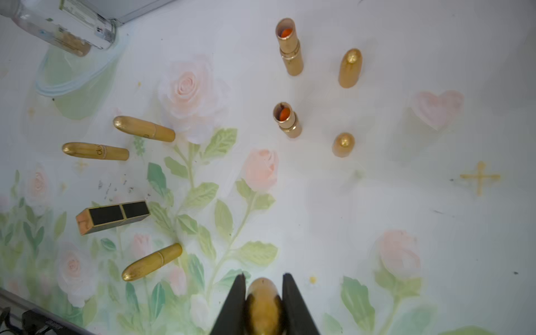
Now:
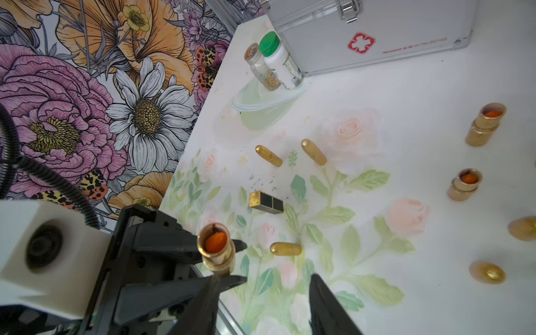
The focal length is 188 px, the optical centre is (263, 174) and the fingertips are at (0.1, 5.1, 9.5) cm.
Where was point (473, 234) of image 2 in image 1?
[312, 165]
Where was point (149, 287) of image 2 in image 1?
out of view
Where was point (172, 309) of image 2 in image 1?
out of view
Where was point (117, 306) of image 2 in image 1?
out of view
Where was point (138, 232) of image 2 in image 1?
out of view
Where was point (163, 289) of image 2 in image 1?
out of view
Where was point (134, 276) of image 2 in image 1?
out of view
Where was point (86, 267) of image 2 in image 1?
out of view
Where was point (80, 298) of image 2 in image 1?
out of view
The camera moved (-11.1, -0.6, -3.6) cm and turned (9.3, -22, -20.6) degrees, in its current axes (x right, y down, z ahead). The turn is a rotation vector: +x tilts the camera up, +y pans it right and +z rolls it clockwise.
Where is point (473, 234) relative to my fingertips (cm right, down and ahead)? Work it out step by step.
In image 1: (312, 165)
Lens distortion: small
Without the rotation = (312, 165) rotated by (-9.3, 22, 20.6) degrees = (396, 233)
Disparity in x = 396 - 473 = -77 px
Pixels from centre = 396 - 263 = 133 px
Depth = (focal length * move right - pixels from centre * move ahead) / disparity = (188 * (-11.1) - 133 * (-3.6)) / (-77) = (-2086.8 - (-478.8)) / (-77) = -1608 / (-77) = 20.9 cm
Right of the camera ≈ 23.5 cm
Down from the camera ≈ 6.2 cm
Offset = (right, down, depth) - fingertips = (23.5, 6.2, 20.9) - (0.1, 5.1, 9.5) = (23.4, 1.1, 11.4) cm
Between the fingers? no
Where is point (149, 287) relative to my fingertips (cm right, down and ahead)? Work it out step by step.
In image 1: out of view, so can't triangulate
Depth by eye ≈ 12.4 cm
Right of the camera ≈ -7.5 cm
Down from the camera ≈ 6.9 cm
Offset = (right, down, depth) - fingertips = (-7.5, 6.9, 12.4) - (0.1, 5.1, 9.5) = (-7.6, 1.8, 2.9) cm
Between the fingers? no
